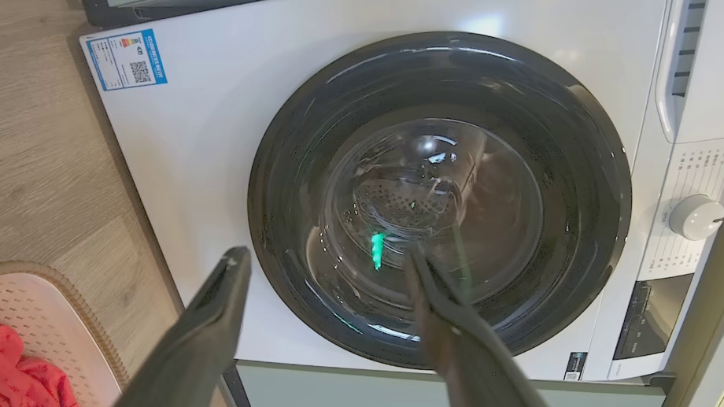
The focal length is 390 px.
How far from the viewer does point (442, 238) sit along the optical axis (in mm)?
566

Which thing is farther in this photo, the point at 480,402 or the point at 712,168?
the point at 712,168

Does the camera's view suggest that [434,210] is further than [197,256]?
No

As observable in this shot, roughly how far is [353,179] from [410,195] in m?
0.08

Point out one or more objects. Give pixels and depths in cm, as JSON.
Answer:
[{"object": "basket", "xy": [40, 305], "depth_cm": 35.5}]

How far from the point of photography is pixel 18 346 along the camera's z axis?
14.50 inches

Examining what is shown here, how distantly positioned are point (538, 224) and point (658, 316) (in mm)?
260

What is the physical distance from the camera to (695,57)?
406 millimetres

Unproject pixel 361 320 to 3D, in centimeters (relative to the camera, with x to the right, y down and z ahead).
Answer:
(-0.1, 18.3, 60.3)

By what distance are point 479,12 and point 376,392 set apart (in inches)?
26.17

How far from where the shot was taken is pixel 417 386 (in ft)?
2.36

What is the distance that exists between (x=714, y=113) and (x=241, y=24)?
0.54 meters

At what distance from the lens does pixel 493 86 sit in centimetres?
42.4

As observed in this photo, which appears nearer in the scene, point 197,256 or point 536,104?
point 536,104

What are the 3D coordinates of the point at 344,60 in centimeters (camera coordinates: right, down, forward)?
(-2.0, -15.9, 43.0)

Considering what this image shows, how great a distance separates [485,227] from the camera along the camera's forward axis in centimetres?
54.6

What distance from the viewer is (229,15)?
17.80 inches

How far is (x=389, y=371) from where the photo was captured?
0.71 metres
